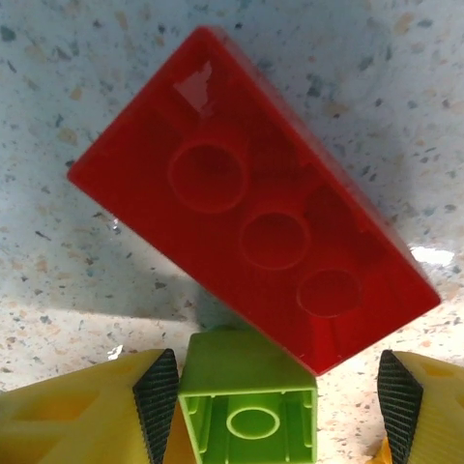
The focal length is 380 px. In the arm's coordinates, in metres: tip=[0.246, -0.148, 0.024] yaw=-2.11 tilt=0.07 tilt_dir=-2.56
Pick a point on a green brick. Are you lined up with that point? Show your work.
Green brick: pixel (247, 396)
Spot straight below the gripper: (277, 369)
Gap right in the image ≈ -0.007 m
Gap up in the image ≈ -0.002 m
Image right, in the arm's axes = (cos(yaw), sin(yaw)) = (cos(-2.11), sin(-2.11)) = (-0.513, -0.858)
Image up, in the arm's axes = (-sin(yaw), cos(yaw)) = (0.858, -0.513)
Move = gap right * image right + gap up * image up = -0.007 * (-0.513, -0.858) + (-0.002) * (0.858, -0.513) = (0.002, 0.007) m
Goal = tip + move = (0.246, -0.148) + (0.002, 0.007) = (0.248, -0.141) m
Distance to move = sqrt(0.002^2 + 0.007^2) = 0.007 m
Lined up (within 0.02 m)? 0.007 < 0.02, so yes
